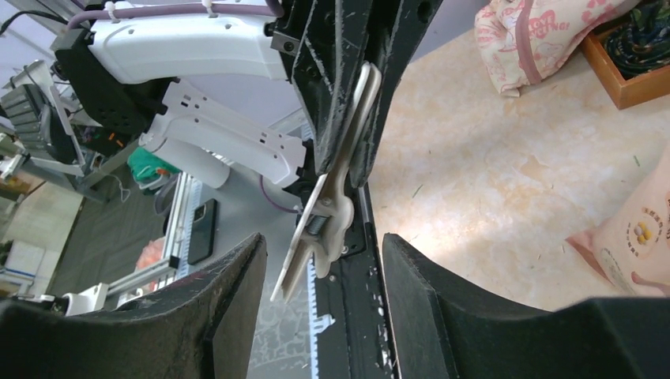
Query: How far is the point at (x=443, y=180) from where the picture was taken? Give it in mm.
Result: roughly 528 mm
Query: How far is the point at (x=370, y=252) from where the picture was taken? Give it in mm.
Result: roughly 541 mm
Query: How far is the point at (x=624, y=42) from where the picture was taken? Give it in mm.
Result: roughly 407 mm
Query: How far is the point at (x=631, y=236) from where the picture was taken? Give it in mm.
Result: roughly 264 mm
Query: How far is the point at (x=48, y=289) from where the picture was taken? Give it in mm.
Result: roughly 3341 mm
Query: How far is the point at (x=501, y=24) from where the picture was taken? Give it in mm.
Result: roughly 492 mm
